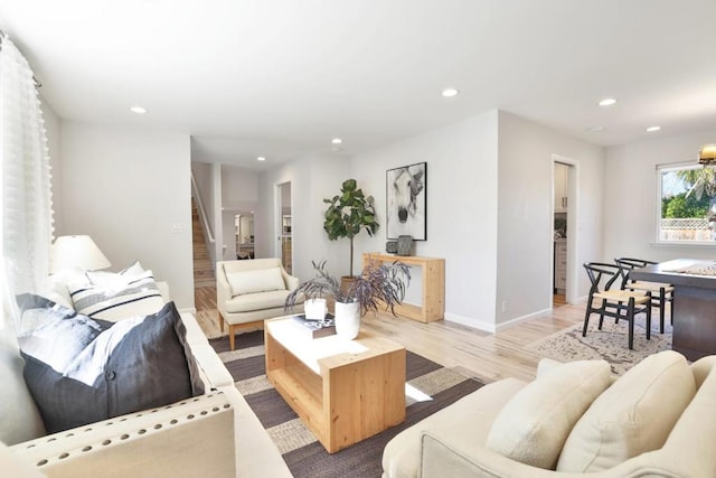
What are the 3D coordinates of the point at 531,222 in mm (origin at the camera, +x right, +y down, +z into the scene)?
(2062, -199, 3941)

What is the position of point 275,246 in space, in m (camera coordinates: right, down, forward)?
(-1.72, 0.16, 6.95)

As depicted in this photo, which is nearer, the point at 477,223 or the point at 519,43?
the point at 519,43

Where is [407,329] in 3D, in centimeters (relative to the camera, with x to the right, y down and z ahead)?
(56, 102, 375)

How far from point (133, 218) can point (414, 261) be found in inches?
135

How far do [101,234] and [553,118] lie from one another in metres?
5.31

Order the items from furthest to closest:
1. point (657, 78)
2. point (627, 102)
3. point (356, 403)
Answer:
point (627, 102) > point (657, 78) > point (356, 403)

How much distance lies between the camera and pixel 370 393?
1.84 meters

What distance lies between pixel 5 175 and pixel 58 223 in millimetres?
2165

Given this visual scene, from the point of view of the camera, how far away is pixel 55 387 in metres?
0.94

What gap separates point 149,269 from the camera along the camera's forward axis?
4.05 metres

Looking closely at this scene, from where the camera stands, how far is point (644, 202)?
4805mm

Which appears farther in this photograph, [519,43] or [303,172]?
[303,172]

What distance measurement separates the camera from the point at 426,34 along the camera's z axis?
81.4 inches

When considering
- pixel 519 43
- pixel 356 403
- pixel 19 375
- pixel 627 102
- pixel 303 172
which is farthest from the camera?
pixel 303 172

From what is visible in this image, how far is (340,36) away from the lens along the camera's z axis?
6.86ft

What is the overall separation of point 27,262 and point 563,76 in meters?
3.92

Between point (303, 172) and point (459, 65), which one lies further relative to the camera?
point (303, 172)

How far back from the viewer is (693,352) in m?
2.74

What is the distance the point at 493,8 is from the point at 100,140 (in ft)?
13.8

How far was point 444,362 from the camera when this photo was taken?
2.83 m

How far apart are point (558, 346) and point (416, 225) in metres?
2.08

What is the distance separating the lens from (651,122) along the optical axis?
3.87 m
